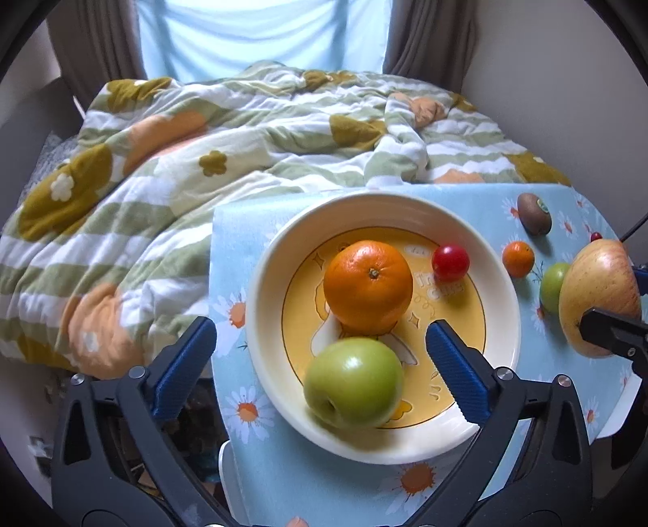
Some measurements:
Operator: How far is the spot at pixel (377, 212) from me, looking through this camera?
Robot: The camera is 21.0 centimetres from the spot at pixel (377, 212).
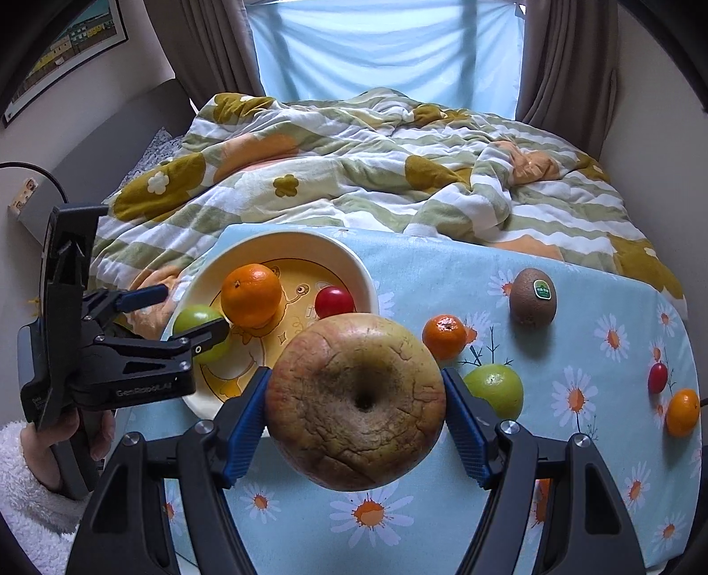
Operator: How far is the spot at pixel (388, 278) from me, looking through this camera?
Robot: The camera is 27.2 centimetres from the spot at pixel (388, 278).
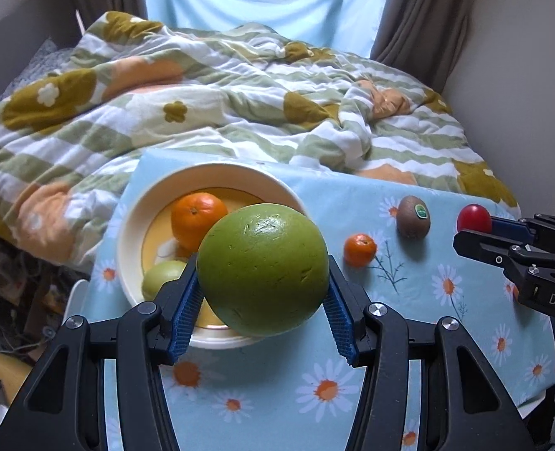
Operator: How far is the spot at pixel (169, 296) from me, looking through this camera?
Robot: The camera is 8.5 centimetres from the spot at pixel (169, 296).
